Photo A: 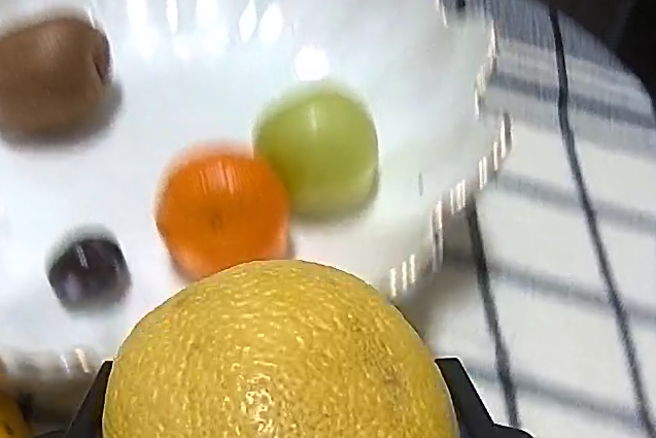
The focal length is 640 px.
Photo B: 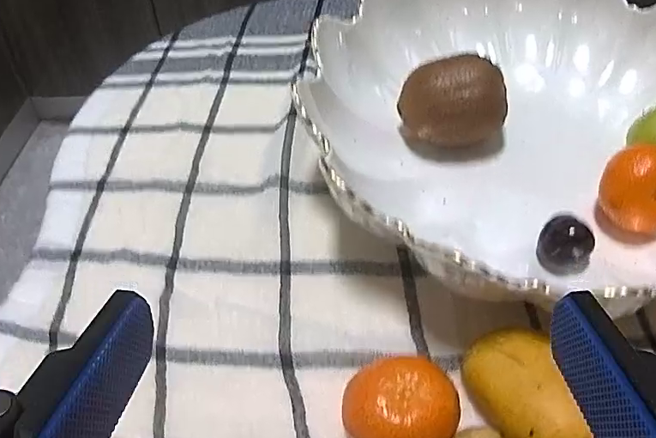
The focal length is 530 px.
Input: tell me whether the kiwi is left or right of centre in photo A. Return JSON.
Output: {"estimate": "left"}
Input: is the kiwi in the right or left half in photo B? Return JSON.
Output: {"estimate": "right"}
